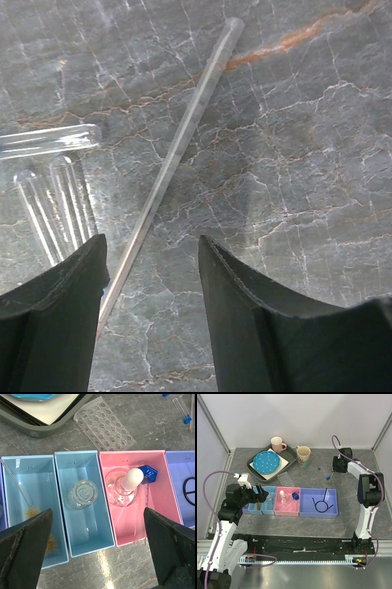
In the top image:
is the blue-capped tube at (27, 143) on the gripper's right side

No.

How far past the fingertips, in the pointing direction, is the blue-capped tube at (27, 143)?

6.0 cm.

